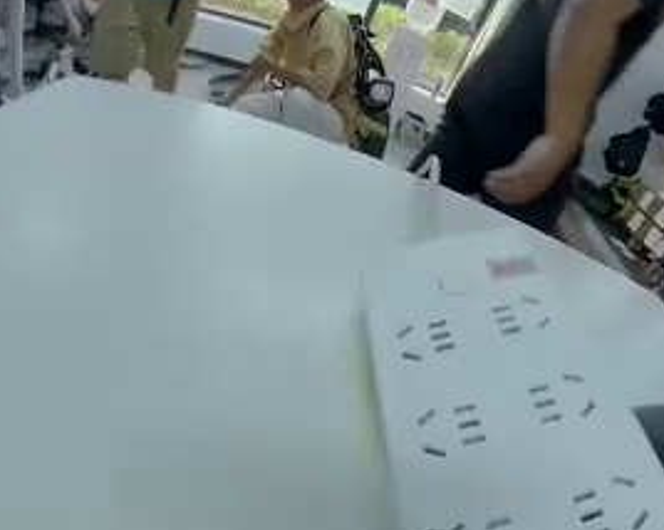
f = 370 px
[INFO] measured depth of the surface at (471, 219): 1.2 ft
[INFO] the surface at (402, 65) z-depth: 9.0 ft
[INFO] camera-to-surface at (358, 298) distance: 0.7 ft
